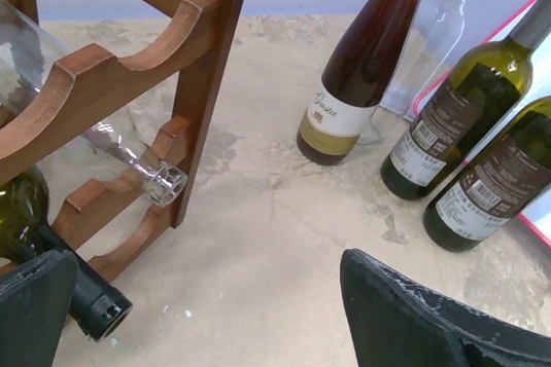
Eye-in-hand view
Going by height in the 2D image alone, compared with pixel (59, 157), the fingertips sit lower.
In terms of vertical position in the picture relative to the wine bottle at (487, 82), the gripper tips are further down.
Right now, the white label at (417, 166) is 0.445 metres from the gripper tips.
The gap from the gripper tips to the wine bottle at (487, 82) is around 0.411 metres.
